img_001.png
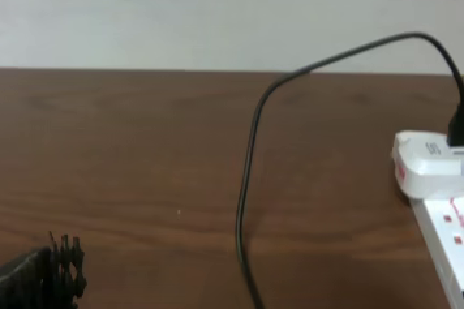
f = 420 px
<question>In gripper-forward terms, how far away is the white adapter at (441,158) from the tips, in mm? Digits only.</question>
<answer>218</answer>
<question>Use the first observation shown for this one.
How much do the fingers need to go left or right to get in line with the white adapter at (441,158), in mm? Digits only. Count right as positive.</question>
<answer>135</answer>
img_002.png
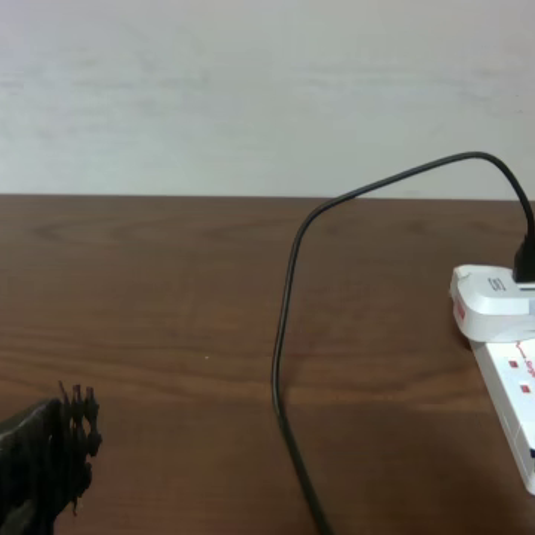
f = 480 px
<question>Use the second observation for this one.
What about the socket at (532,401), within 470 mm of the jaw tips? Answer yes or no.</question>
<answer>yes</answer>
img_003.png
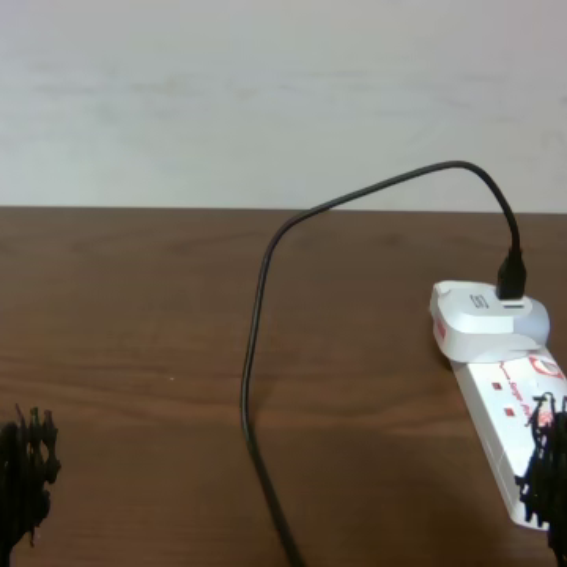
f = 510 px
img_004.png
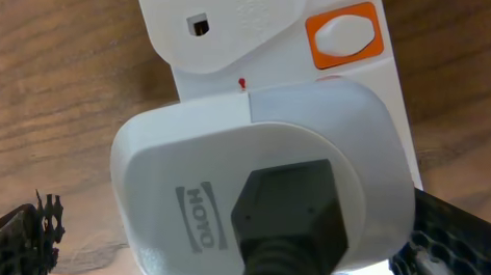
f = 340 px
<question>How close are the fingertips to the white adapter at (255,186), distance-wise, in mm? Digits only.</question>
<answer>38</answer>
